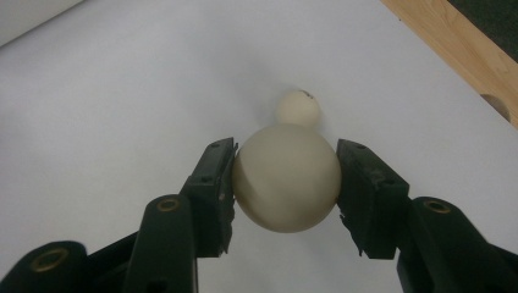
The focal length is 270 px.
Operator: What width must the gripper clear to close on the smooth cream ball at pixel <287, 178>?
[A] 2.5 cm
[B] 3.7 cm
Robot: B
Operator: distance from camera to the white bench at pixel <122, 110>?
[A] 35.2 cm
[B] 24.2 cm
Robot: B
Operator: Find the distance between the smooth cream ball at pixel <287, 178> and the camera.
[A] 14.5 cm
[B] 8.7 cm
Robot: B
